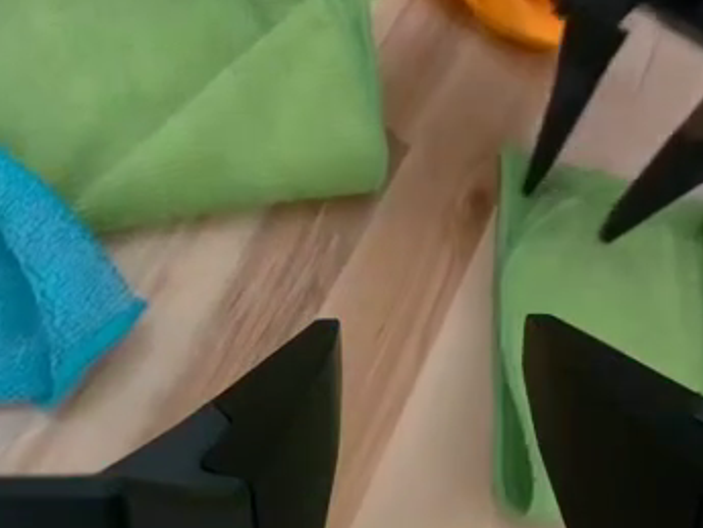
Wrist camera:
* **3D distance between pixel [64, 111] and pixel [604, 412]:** 19.8 cm.
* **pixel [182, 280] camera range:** 22.1 cm.
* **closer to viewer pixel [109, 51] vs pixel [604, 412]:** Pixel [604, 412].
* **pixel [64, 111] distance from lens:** 21.5 cm.
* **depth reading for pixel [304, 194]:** 23.0 cm.
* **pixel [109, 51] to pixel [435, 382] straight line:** 16.4 cm.
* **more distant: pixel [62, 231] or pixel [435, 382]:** Pixel [435, 382].
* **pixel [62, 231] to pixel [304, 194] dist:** 8.0 cm.
